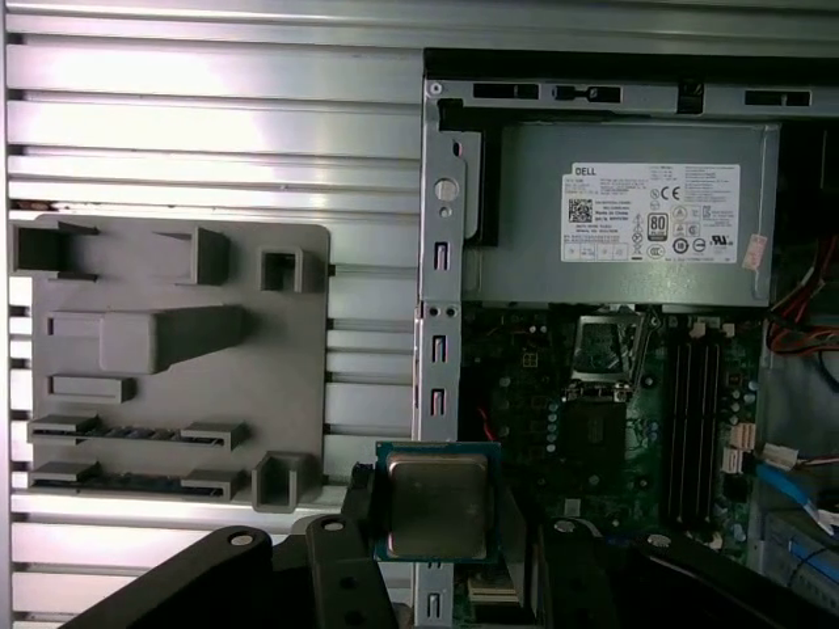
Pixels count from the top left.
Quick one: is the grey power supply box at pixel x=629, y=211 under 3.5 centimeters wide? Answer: No
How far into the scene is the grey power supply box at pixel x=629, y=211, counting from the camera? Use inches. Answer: 8.8 inches
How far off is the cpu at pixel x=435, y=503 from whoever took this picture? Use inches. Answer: 6.1 inches
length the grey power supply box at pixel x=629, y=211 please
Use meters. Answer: 0.121 meters
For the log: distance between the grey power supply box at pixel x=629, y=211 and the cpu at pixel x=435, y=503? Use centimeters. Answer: 15.1 centimeters
